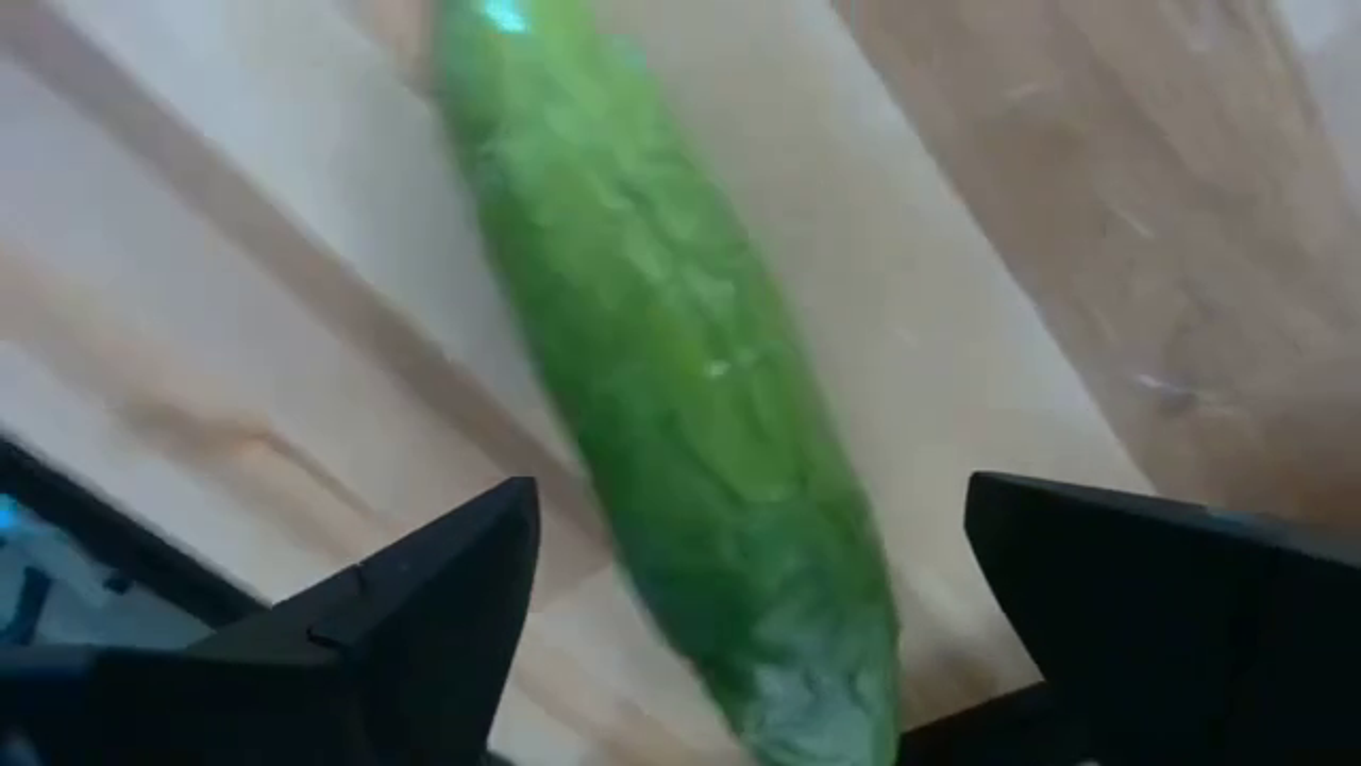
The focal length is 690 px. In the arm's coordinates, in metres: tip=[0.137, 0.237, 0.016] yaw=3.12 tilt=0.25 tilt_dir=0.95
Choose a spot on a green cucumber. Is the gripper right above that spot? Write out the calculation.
Green cucumber: at (662, 384)
Going straight down, the gripper lands at: (760, 502)
Error right in the image ≈ -0.015 m
Error up in the image ≈ 0.022 m
Image right, in the arm's axes = (cos(yaw), sin(yaw)) = (cos(3.12), sin(3.12)) = (-1.000, 0.022)
Image up, in the arm's axes = (-sin(yaw), cos(yaw)) = (-0.022, -1.000)
Move = error right × image right + error up × image up = -0.015 × (-1.000, 0.022) + 0.022 × (-0.022, -1.000) = (0.015, -0.022) m
Goal = tip + move = (0.137, 0.237) + (0.015, -0.022) = (0.152, 0.215) m
Length of the move = √(0.015² + (-0.022)²) = 0.027 m
Lined up (within 0.02 m)? 0.027 ≥ 0.02, so no
